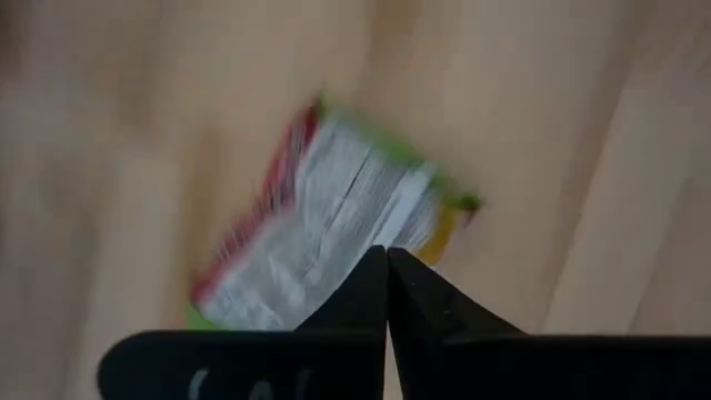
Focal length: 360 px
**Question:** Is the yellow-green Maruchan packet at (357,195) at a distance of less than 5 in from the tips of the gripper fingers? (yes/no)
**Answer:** Yes.

